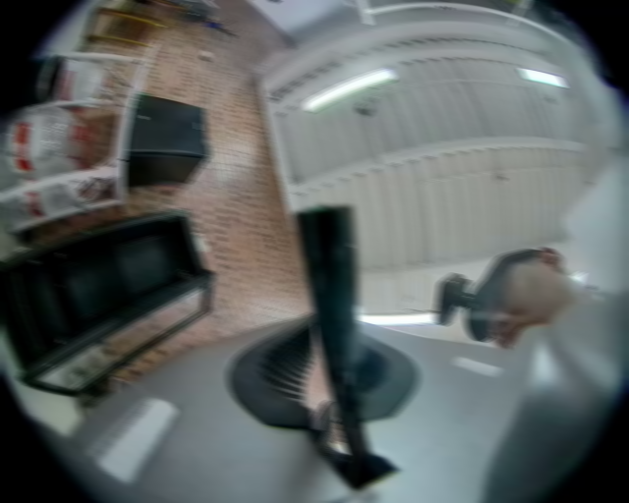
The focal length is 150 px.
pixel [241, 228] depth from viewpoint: 1.31 m
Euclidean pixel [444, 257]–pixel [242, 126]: 3.12 m
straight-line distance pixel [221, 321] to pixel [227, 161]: 1.45 m
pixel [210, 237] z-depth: 1.03 m
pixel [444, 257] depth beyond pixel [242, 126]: 0.35 m
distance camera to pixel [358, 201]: 2.03 m
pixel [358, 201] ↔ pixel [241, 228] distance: 1.57 m
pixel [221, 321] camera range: 0.99 m
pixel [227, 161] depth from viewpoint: 1.20 m
